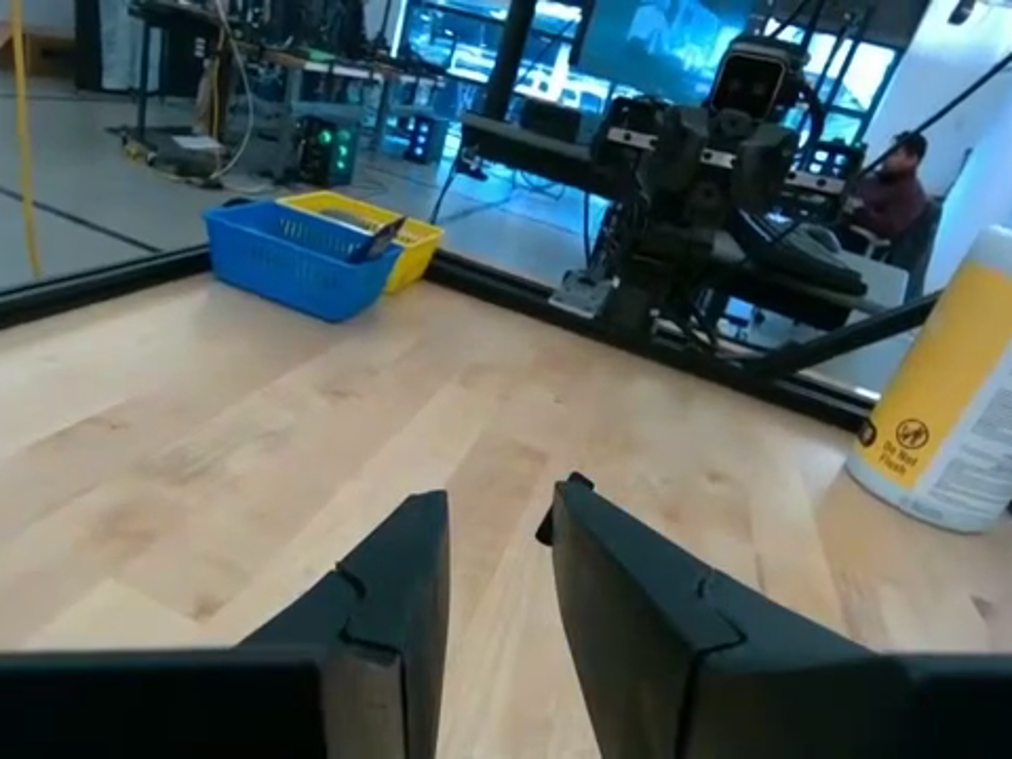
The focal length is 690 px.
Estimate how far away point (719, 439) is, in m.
0.564
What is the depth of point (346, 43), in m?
4.486
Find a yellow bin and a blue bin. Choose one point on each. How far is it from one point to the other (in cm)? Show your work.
Yellow bin: pixel (416, 262), depth: about 70.2 cm
Blue bin: pixel (281, 249), depth: about 56.3 cm
Gap in the image plane: about 10.9 cm
Depth gap = 70.2 - 56.3 = 13.9 cm
Distance = sqrt(gap in the image plane^2 + depth gap^2) = sqrt(10.9^2 + 13.9^2) = 17.7 cm
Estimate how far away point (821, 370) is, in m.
0.772
